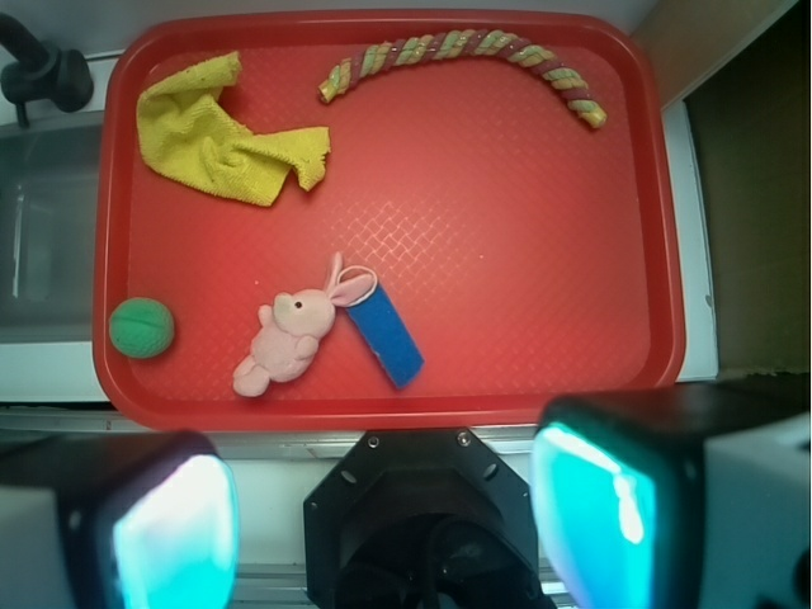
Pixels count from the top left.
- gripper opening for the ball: 38 millimeters
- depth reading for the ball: 250 millimeters
